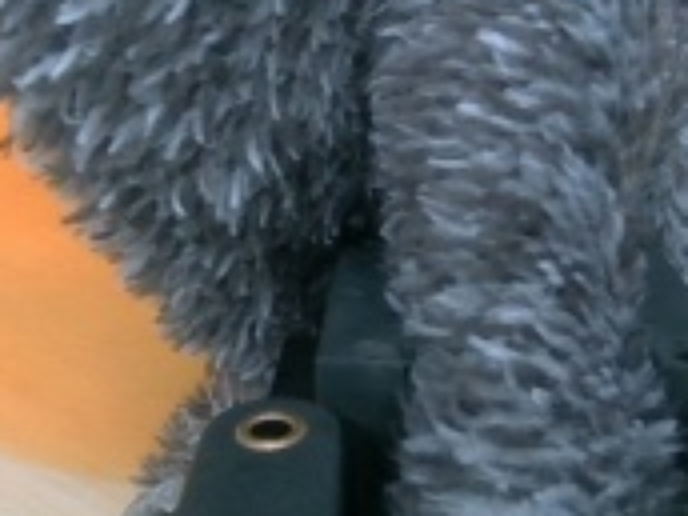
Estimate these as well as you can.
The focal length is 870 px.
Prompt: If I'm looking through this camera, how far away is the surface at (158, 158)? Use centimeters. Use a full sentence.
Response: The distance from the camera to the surface at (158, 158) is 8.1 cm.

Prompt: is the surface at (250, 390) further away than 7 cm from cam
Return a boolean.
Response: True

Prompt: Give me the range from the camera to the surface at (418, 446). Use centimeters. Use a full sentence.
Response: The distance between the lens and the surface at (418, 446) is 7.2 cm.

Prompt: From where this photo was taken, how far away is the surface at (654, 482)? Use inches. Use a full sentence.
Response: The camera is separated from the surface at (654, 482) by 2.7 in.

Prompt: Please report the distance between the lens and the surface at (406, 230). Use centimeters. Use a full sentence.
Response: Along the camera's viewing axis, the surface at (406, 230) is 7.8 cm out.

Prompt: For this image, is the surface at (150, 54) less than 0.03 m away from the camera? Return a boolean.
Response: False

